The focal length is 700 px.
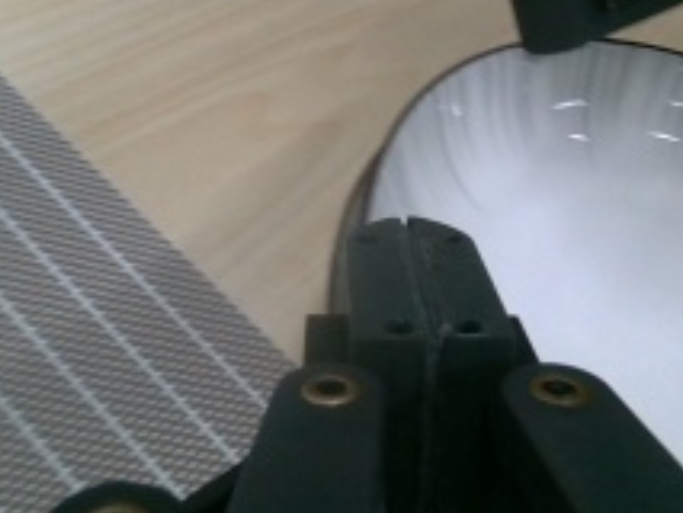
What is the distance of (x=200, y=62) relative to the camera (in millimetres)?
205

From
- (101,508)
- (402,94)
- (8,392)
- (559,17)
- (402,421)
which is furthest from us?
(402,94)

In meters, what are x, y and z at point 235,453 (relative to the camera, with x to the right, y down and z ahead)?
(-0.022, 0.041, 0.145)

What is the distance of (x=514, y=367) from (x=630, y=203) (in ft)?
0.453

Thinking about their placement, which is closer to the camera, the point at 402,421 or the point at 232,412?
the point at 402,421

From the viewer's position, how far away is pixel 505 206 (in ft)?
0.607

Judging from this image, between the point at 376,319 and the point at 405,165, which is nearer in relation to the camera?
the point at 376,319

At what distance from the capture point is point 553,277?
0.186m

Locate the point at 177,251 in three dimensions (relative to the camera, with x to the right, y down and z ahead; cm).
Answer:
(-3.9, -0.1, 16.7)

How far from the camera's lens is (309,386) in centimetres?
7.3

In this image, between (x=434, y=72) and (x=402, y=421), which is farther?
(x=434, y=72)

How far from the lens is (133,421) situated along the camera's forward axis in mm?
142

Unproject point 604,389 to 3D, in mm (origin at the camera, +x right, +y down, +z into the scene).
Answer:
(27, 14, 72)

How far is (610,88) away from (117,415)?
15.3 centimetres

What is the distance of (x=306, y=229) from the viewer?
18.2 centimetres

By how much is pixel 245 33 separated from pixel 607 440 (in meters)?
0.185

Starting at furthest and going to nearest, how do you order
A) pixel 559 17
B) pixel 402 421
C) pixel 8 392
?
1. pixel 559 17
2. pixel 8 392
3. pixel 402 421

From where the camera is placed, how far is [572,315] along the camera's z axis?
184 mm

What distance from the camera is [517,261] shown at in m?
0.183

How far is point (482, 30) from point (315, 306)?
0.464 feet

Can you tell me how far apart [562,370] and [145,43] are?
169 mm

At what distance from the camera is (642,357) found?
0.605ft

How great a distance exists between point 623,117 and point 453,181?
58mm
